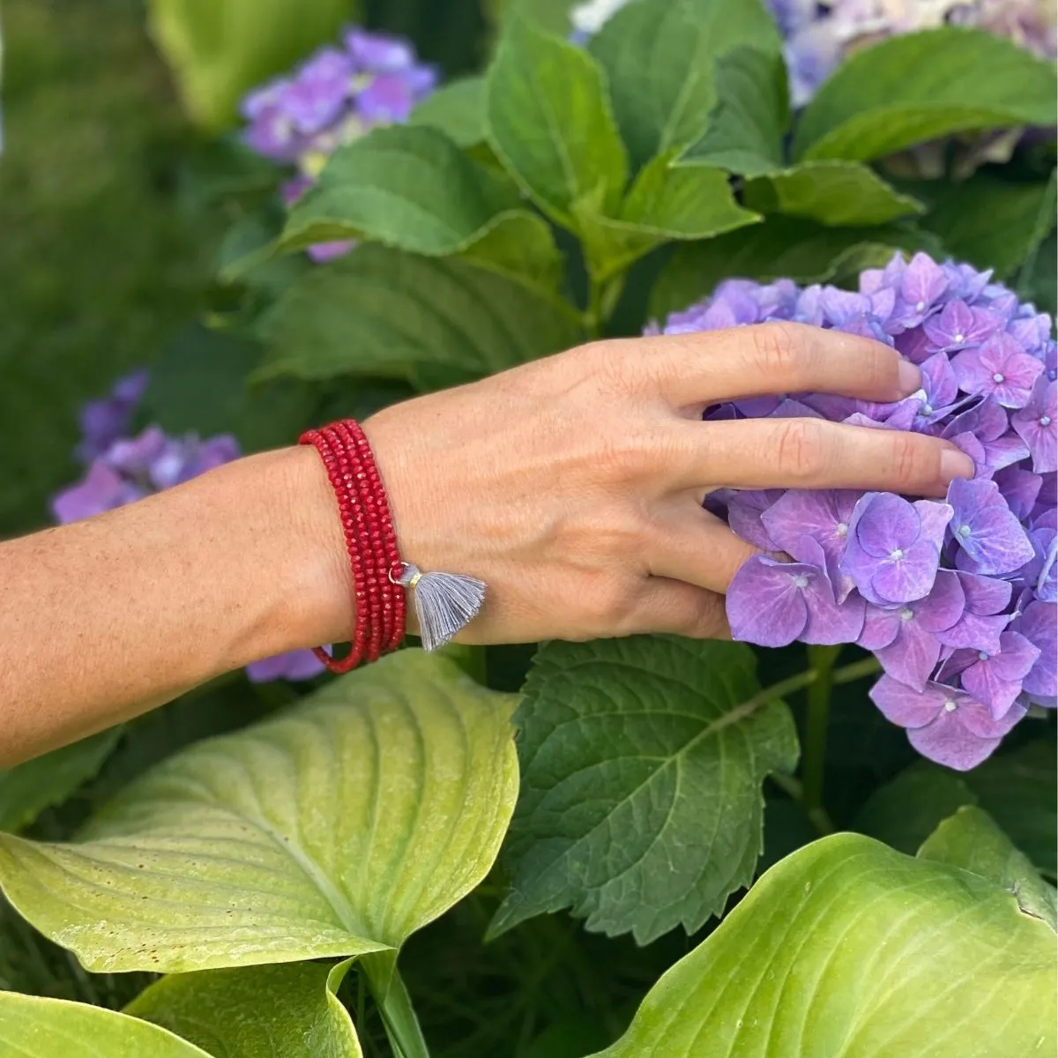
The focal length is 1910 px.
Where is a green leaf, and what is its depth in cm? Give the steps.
Location: (411, 318)
Endpoints: (264, 322), (576, 318)
Size in pixels = √((576 - 264)² + (322 - 318)²) = 312 px
Real size ≈ 11.3 cm
Depth = focal length × real size / size in pixels = 1910 × 11.3 / 312 = 69.2 cm
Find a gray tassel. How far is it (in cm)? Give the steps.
Location: (443, 603)
Endpoints: (406, 562), (460, 629)
Size in pixels = √((460 - 406)² + (629 - 562)²) = 86 px
Real size ≈ 2.3 cm
Depth = focal length × real size / size in pixels = 1910 × 2.3 / 86 = 51.1 cm
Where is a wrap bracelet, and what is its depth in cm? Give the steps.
Location: (383, 559)
Endpoints: (330, 425), (428, 650)
Size in pixels = √((428 - 330)² + (650 - 425)²) = 245 px
Real size ≈ 6.6 cm
Depth = focal length × real size / size in pixels = 1910 × 6.6 / 245 = 51.5 cm
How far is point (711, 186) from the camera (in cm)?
58.3
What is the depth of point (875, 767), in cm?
63.4
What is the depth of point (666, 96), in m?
0.658
